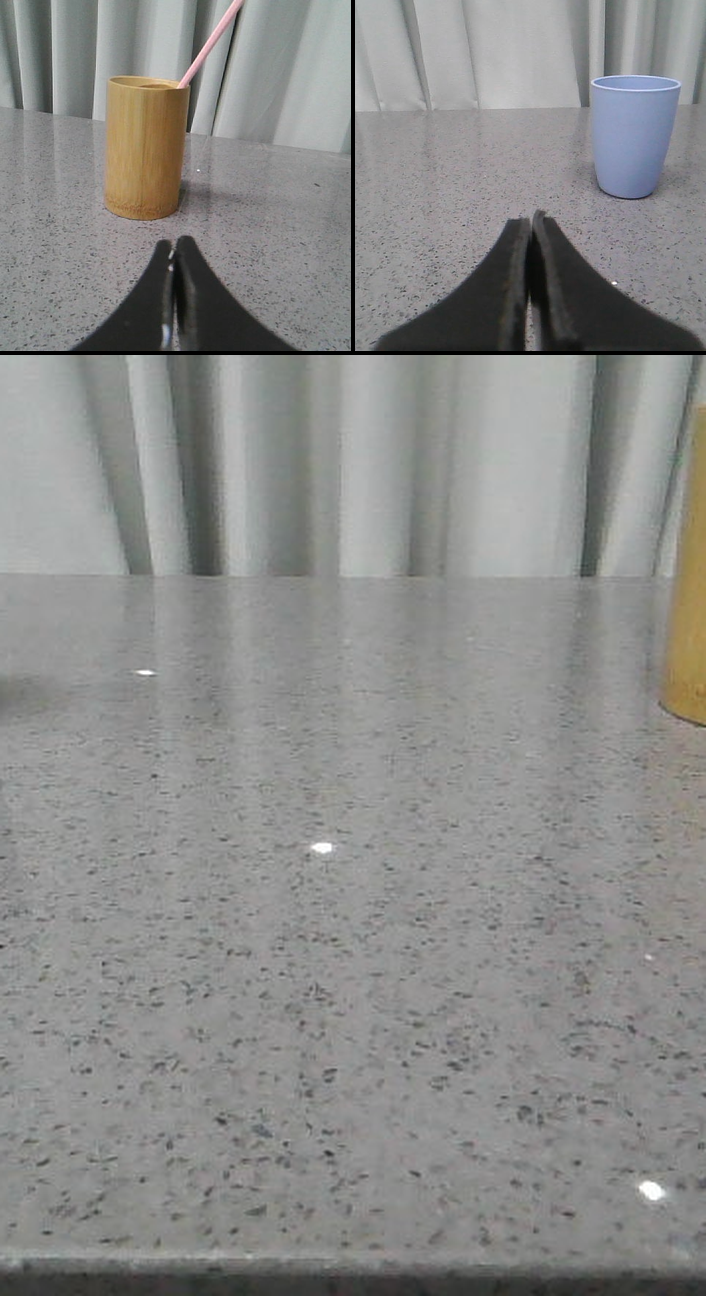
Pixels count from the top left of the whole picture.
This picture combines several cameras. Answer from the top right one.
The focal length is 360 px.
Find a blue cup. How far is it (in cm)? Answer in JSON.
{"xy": [634, 135], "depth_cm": 30.6}
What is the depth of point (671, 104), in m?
0.300
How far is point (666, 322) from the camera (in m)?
0.064
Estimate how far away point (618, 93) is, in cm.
29.5
